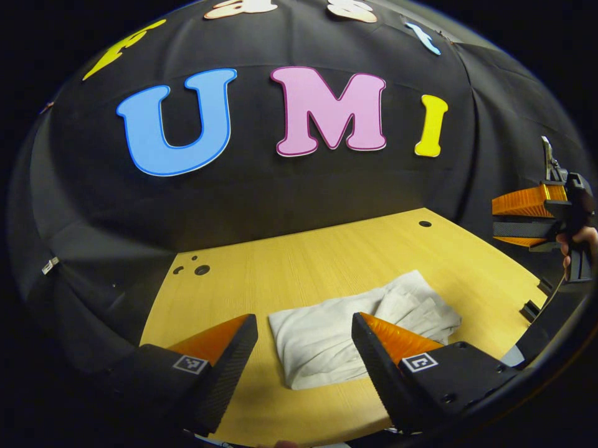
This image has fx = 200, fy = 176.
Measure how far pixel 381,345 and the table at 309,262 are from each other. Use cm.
53.5 cm

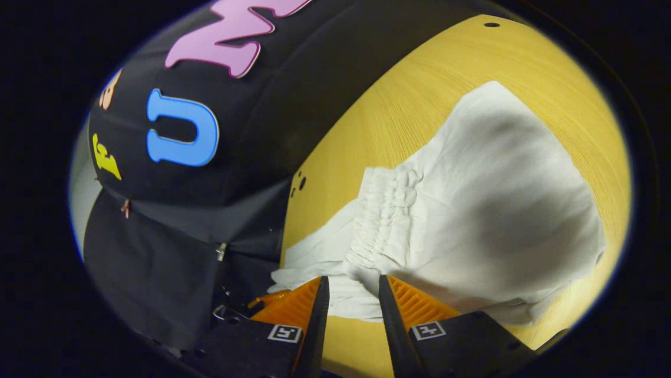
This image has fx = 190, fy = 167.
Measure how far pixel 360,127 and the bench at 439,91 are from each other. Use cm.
22.0 cm

